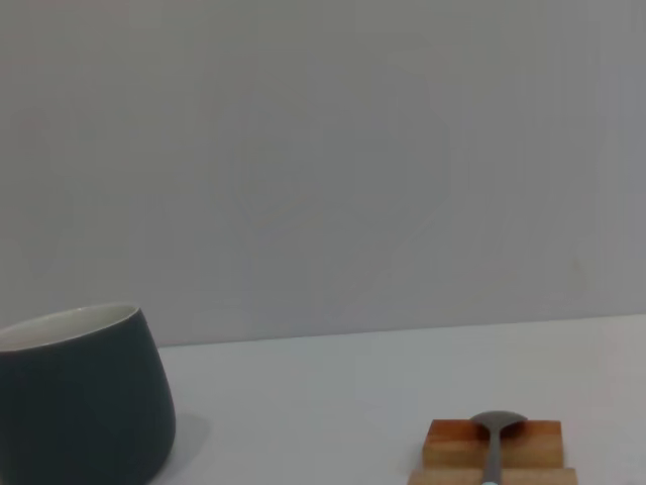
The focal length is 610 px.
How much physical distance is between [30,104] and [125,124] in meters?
0.085

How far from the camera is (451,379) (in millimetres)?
402

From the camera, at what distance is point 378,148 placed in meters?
0.481

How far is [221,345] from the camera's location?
0.550 m

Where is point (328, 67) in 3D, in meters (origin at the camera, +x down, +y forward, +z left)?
(-0.136, 0.471, 0.001)

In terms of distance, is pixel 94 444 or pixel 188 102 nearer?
pixel 94 444

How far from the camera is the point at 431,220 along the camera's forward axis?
489 mm

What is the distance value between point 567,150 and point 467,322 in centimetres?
15.6

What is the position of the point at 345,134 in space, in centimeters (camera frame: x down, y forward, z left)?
(-8.6, 48.3, -1.3)

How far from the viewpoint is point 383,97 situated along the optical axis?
0.471 meters

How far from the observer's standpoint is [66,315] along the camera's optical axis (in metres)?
0.358

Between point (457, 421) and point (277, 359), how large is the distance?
0.704 feet

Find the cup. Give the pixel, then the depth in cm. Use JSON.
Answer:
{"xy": [79, 397], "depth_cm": 29.6}

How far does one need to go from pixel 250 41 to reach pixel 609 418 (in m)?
0.357

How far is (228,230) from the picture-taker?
20.54 inches

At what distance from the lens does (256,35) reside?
18.66 inches

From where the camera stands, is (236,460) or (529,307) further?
(529,307)

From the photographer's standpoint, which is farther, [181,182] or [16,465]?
[181,182]
